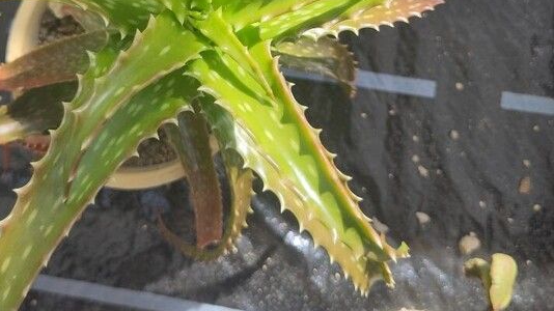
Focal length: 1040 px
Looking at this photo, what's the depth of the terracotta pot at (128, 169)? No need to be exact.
About 803 mm
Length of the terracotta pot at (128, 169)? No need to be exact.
About 172 mm
